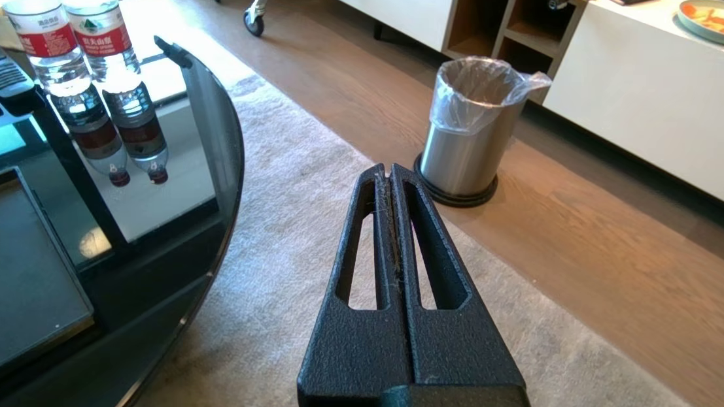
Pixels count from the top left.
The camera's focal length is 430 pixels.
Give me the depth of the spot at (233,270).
94.0 cm
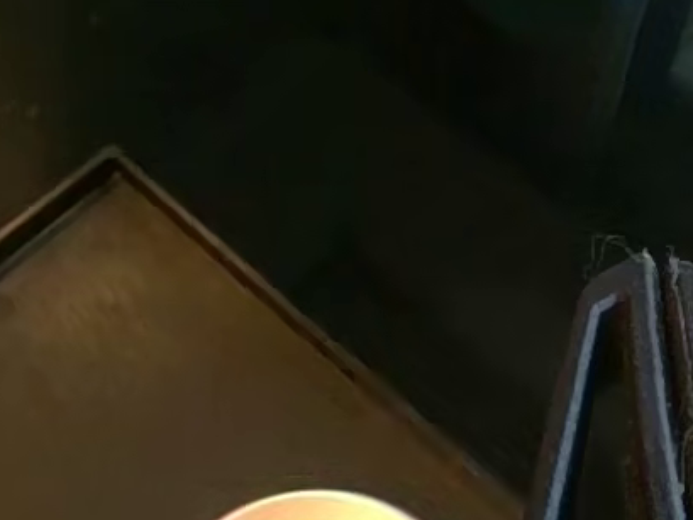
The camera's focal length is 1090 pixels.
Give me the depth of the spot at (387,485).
48.1 cm
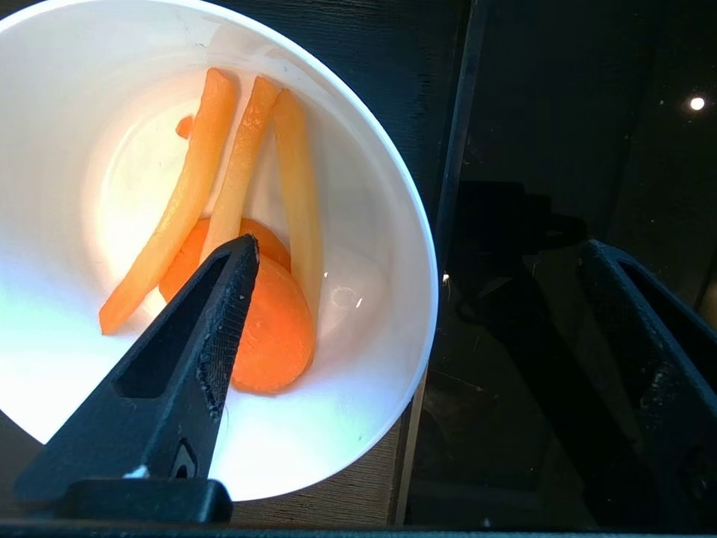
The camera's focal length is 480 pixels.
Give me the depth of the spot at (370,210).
14.0 cm
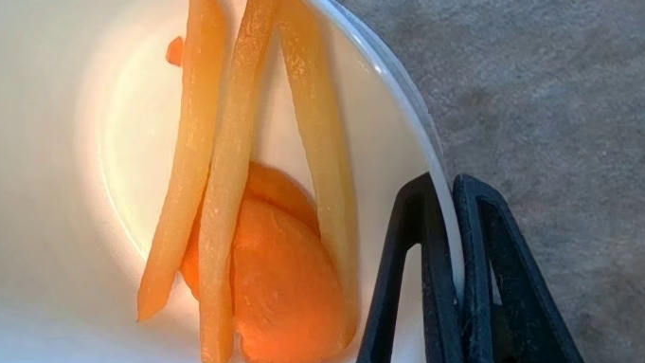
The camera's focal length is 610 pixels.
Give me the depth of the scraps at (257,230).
14.6 cm
